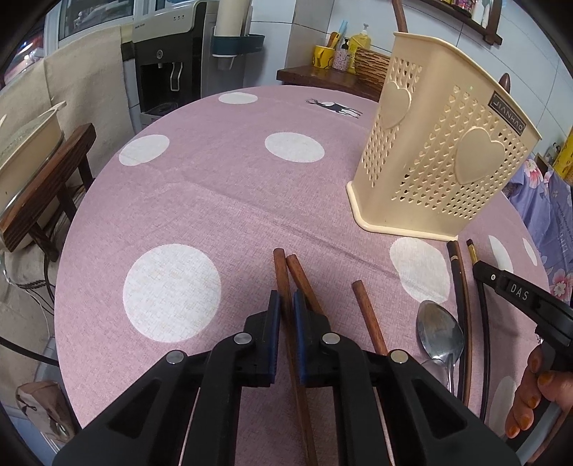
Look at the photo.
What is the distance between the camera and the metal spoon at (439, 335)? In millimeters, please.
115 millimeters.
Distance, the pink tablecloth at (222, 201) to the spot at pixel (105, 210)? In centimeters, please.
11.6 centimeters.
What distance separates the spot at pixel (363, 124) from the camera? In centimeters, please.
32.4 centimeters.
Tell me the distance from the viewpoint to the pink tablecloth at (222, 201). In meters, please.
0.171 meters.
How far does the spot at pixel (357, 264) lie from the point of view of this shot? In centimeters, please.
15.3 centimeters.
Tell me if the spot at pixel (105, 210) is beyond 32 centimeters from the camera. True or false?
False.
